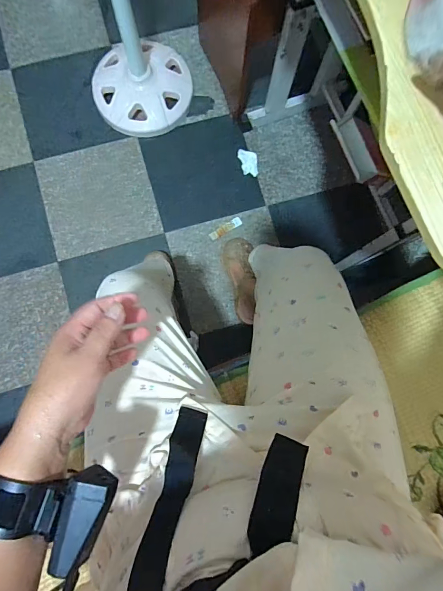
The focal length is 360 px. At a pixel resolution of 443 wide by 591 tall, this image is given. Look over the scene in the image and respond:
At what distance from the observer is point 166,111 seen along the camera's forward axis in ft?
3.374

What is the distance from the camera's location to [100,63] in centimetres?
105.5

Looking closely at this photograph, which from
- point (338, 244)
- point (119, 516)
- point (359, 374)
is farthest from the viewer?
point (338, 244)

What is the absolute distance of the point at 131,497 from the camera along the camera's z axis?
36.6 cm

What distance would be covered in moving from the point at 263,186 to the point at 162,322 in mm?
691

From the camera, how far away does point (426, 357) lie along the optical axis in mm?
525

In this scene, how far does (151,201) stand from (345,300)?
717 mm

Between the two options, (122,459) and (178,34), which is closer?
(122,459)

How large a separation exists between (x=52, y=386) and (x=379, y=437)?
13.45 inches

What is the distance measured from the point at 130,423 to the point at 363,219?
74.0 centimetres

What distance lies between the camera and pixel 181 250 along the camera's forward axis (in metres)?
1.010

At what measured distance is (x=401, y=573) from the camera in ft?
0.685

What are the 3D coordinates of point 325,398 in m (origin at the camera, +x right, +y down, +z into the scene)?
(0.118, 0.117, 0.406)

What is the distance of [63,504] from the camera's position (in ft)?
0.861

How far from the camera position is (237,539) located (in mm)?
269

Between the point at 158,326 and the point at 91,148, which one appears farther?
the point at 91,148

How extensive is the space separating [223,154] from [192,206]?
0.185 metres

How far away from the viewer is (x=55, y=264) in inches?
39.34

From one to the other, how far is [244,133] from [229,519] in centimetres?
100.6

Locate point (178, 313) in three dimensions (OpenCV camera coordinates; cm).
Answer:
(-11.5, 5.0, 97.5)

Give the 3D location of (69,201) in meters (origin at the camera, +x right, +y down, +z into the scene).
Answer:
(-0.434, -0.270, 1.029)

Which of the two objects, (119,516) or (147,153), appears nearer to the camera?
(119,516)

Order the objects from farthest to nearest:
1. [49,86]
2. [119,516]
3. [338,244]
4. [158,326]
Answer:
[49,86]
[338,244]
[158,326]
[119,516]
